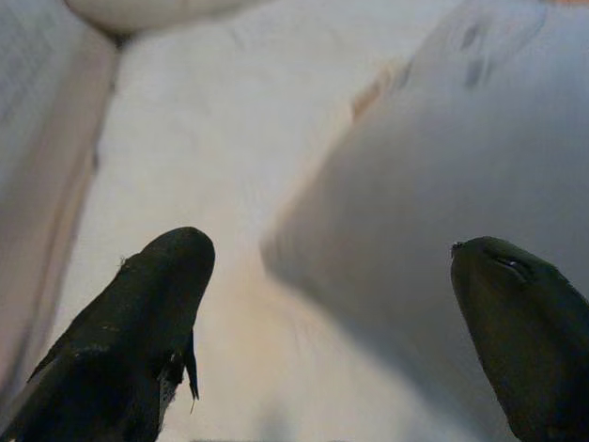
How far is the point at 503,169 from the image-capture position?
182 mm

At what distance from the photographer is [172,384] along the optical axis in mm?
78

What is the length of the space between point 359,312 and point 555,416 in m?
0.175

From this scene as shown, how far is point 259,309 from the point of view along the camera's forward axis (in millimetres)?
312

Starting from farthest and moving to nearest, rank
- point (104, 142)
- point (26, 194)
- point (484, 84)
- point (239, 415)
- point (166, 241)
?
point (104, 142) → point (26, 194) → point (239, 415) → point (484, 84) → point (166, 241)

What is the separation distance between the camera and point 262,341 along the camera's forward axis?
0.959 ft

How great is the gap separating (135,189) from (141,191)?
0.033 feet

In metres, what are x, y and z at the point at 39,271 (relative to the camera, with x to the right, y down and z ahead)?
(-0.255, 0.050, 0.385)

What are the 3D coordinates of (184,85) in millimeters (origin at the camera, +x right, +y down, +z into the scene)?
(-192, -236, 672)

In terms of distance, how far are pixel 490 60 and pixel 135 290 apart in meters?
0.239

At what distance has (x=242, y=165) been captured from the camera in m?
0.466

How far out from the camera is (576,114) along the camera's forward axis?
0.585 feet

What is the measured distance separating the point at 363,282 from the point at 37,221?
1.253 ft

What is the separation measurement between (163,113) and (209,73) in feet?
0.410

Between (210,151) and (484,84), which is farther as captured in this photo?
(210,151)

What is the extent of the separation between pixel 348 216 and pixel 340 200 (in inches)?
0.55

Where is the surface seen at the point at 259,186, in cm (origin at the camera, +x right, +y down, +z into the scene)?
(-3.9, -3.8, 43.0)

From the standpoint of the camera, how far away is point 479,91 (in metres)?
0.213

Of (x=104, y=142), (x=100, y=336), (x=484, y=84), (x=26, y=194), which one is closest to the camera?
(x=100, y=336)

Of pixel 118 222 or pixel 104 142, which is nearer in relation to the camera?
pixel 118 222

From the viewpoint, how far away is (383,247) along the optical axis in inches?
8.34

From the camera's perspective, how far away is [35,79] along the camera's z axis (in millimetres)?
550

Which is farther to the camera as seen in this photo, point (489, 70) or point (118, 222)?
point (118, 222)
